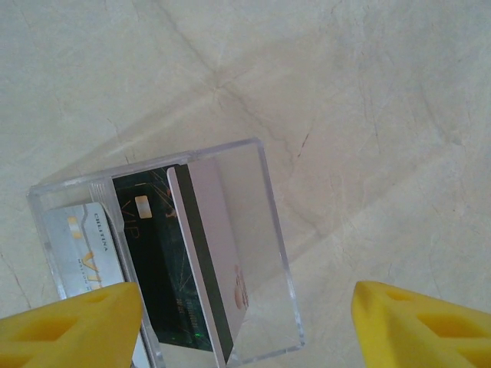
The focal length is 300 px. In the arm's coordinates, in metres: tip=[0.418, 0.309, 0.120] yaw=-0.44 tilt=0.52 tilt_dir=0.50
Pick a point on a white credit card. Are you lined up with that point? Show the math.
White credit card: pixel (79, 233)
Going straight down, the gripper lands at: (193, 233)
Gap right in the picture ≈ -0.059 m
Gap up in the picture ≈ 0.011 m
Picture right, in the arm's axes = (cos(yaw), sin(yaw)) = (cos(-0.44), sin(-0.44)) = (0.905, -0.426)
Picture up, in the arm's axes = (-sin(yaw), cos(yaw)) = (0.426, 0.905)
Move = gap right × picture right + gap up × picture up = -0.059 × (0.905, -0.426) + 0.011 × (0.426, 0.905) = (-0.049, 0.035) m
Target = tip + move = (0.418, 0.309) + (-0.049, 0.035) = (0.369, 0.344) m
Length of the move = √((-0.049)² + 0.035²) = 0.060 m
Lined up (within 0.02 m)? 0.060 ≥ 0.02, so no
